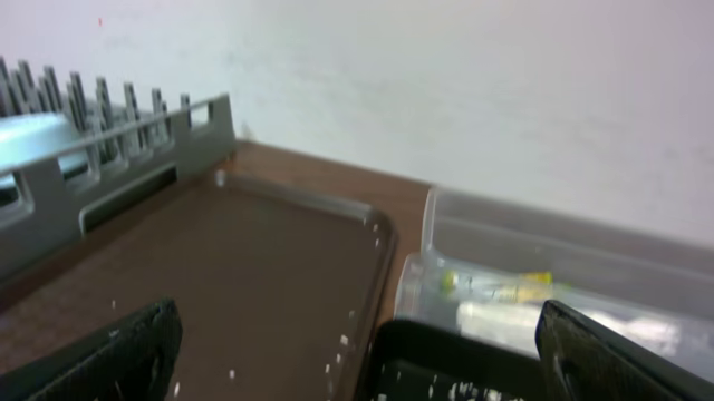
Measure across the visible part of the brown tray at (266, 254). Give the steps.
Physical span ≈ 30.8 cm
Opposite edges: (44, 262), (376, 310)
Span in pixels = √((376 − 44)² + (310 − 262)²) = 335 px
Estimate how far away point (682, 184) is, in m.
0.503
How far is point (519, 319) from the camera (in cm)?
31.9
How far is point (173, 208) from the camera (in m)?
0.445
